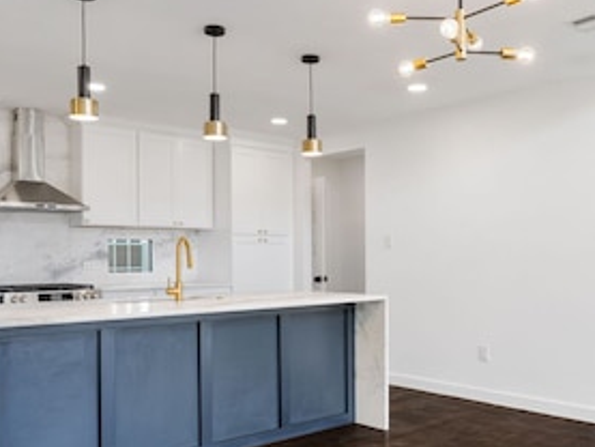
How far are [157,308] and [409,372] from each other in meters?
2.96

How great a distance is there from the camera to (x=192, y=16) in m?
3.55

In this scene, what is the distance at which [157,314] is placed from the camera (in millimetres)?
3276

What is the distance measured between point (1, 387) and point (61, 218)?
318 centimetres

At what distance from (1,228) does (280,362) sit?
2.99 metres

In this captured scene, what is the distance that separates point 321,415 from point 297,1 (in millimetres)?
2603

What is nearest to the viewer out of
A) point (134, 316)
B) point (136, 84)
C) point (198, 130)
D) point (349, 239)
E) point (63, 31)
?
point (134, 316)

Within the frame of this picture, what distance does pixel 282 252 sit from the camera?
7.18 m

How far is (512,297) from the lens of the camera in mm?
5031

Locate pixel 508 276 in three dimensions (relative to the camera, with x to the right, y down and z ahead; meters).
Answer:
(1.66, 0.42, 5.07)

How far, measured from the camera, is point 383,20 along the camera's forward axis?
2.61 m

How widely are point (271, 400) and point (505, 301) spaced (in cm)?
213

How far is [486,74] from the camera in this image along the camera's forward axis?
466 centimetres

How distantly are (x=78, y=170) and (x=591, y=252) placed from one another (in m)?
4.31

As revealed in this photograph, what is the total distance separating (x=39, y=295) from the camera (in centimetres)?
524

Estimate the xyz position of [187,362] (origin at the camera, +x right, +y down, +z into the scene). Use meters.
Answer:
(-0.61, 0.78, 3.66)

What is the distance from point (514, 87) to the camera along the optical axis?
16.5ft

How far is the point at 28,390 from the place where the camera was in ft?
10.2

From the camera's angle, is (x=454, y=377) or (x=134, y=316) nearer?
(x=134, y=316)

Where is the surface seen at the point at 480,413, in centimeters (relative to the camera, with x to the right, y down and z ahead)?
(138, 143, 479)

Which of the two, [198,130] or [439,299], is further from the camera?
[198,130]

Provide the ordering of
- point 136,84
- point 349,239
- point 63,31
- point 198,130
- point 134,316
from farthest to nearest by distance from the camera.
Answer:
1. point 349,239
2. point 198,130
3. point 136,84
4. point 63,31
5. point 134,316

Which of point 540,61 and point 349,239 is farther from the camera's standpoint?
point 349,239
